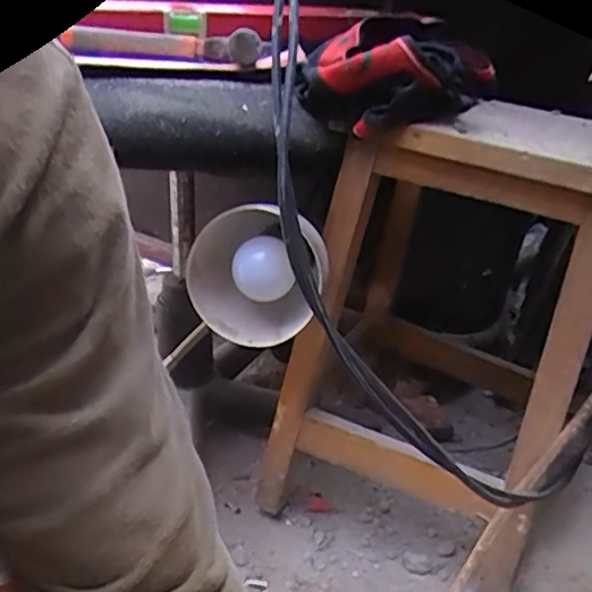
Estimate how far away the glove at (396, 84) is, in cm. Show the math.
Edges: (299, 101), (485, 54)
Physical size: about 16.5 cm
Size in the image = sqrt((485 - 299)^2 + (101 - 54)^2) = 192 px
Focal length: about 630 px
Depth = focal length * physical size / size in the image = 630 * 16.5 / 192 = 54.1 cm
